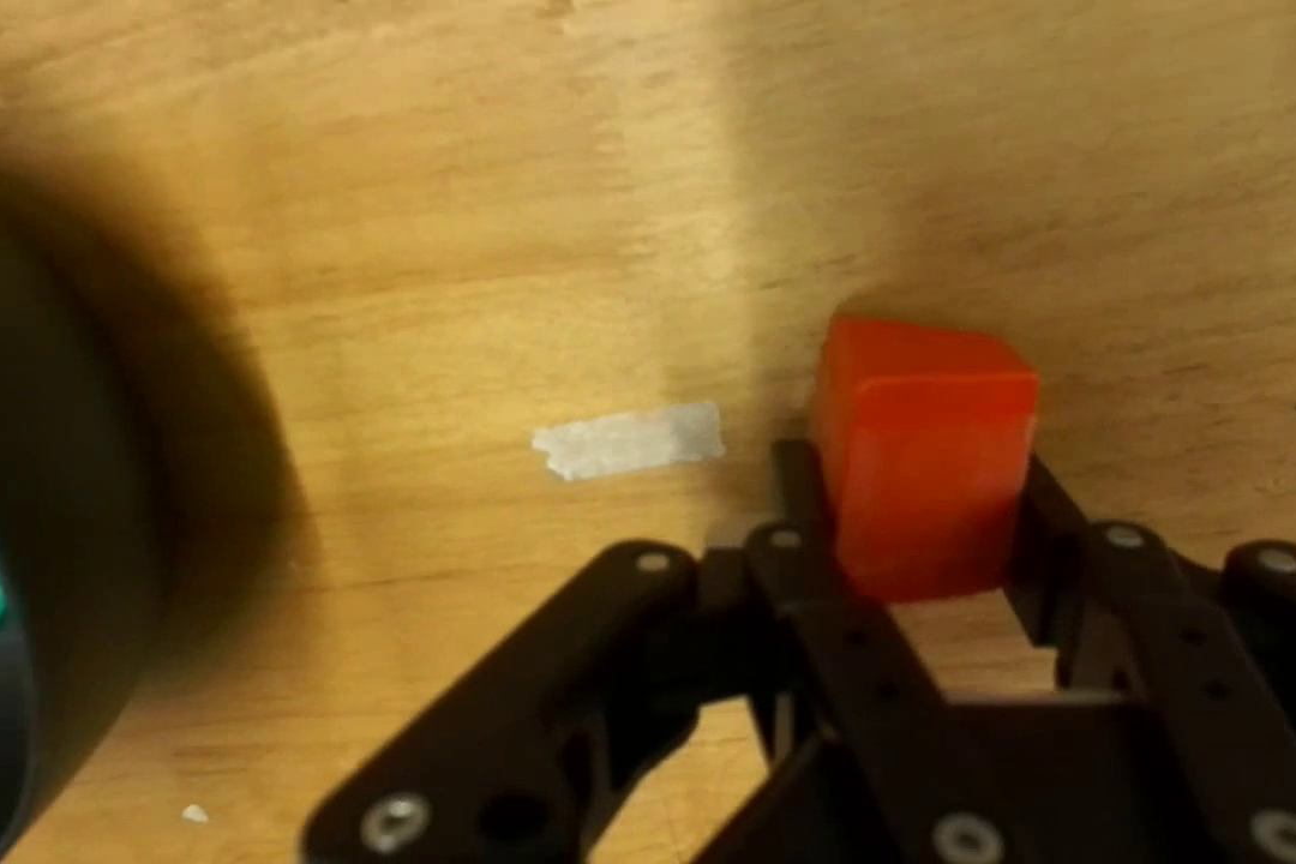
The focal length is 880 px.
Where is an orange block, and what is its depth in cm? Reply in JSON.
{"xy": [934, 480], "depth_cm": 14.0}
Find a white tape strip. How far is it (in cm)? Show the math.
Location: (634, 441)
Edges: (544, 456), (719, 428)
Size in pixels = sqrt((719 - 544)^2 + (456 - 428)^2) = 177 px
Actual size ≈ 4.0 cm
Depth = focal length * actual size / size in pixels = 880 * 4.0 / 177 = 19.9 cm
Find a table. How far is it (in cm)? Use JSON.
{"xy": [1239, 216], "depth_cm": 15.2}
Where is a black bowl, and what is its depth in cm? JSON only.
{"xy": [69, 395], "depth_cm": 16.0}
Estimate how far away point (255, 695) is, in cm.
23.3
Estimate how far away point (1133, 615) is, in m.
0.101
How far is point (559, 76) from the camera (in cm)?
16.3
